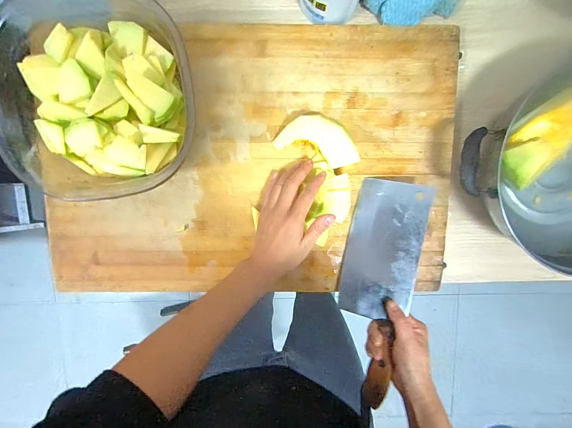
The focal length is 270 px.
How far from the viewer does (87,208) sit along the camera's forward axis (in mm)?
380

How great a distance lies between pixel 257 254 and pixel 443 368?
134.5cm

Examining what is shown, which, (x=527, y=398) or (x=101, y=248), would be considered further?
(x=527, y=398)

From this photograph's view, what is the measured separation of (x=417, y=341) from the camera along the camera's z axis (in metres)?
0.336

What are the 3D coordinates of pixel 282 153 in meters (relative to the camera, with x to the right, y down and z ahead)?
(-0.005, -0.084, 0.371)

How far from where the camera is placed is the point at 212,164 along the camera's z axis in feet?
1.246

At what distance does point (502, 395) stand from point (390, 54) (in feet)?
7.243

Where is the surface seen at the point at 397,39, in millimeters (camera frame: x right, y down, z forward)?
(147, -232, 358)

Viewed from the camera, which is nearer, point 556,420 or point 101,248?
point 101,248

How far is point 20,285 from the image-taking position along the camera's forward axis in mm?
1233

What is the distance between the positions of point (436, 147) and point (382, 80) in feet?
0.385

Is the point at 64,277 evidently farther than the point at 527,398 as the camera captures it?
No

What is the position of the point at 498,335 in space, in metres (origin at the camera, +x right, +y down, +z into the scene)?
(1.324, 0.760, 1.682)

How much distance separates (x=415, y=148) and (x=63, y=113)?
1.455ft

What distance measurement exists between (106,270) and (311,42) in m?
0.434

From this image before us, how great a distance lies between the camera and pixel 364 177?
380mm

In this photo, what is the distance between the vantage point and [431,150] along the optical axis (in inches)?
14.69

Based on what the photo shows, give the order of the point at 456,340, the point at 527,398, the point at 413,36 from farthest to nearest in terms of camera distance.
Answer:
the point at 527,398 > the point at 456,340 > the point at 413,36

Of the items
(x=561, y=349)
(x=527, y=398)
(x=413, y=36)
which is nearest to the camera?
(x=413, y=36)

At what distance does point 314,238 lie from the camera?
32.8 cm

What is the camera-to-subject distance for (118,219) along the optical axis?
1.263ft

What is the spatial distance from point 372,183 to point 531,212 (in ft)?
0.756

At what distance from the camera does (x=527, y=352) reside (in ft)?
5.051
